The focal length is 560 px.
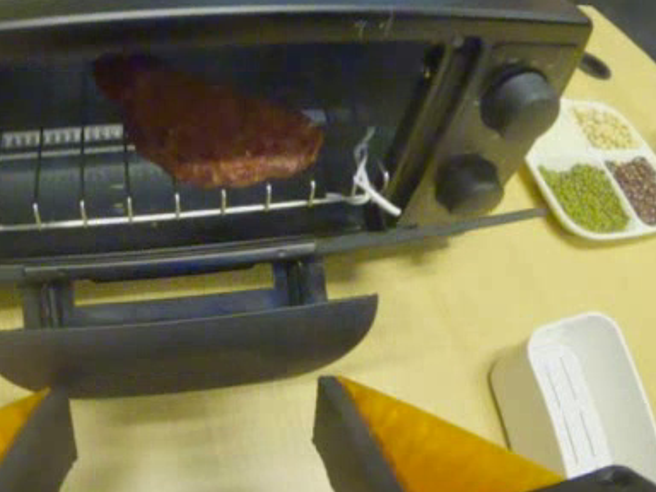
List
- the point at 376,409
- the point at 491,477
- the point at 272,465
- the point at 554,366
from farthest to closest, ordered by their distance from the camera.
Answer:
the point at 554,366 → the point at 272,465 → the point at 376,409 → the point at 491,477

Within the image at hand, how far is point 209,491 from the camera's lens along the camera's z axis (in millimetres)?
230

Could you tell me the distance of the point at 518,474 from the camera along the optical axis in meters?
0.100

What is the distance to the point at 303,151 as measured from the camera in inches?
9.63

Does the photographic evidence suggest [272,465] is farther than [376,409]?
Yes

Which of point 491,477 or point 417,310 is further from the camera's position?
point 417,310

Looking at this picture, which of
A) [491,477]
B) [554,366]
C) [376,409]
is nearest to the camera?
[491,477]

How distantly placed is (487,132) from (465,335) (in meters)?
0.134

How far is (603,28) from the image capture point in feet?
1.977

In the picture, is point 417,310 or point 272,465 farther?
point 417,310

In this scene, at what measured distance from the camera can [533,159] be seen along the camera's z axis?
0.396 metres

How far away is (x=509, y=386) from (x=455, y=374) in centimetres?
3.2

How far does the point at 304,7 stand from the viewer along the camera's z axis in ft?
0.509

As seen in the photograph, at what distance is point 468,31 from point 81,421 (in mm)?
255

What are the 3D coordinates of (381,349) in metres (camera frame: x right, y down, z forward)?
(0.031, 0.063, 0.290)

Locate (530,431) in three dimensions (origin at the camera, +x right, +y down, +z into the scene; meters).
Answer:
(0.108, 0.109, 0.254)

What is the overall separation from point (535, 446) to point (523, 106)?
0.604 ft

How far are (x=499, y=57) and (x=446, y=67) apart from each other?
0.077ft

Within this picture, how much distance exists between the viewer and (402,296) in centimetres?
31.3

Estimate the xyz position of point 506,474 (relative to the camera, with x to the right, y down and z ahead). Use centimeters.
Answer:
(4.0, 5.4, 10.1)

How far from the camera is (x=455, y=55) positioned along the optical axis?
0.193 meters

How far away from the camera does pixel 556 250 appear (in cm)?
36.0

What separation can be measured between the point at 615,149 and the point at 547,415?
296 mm
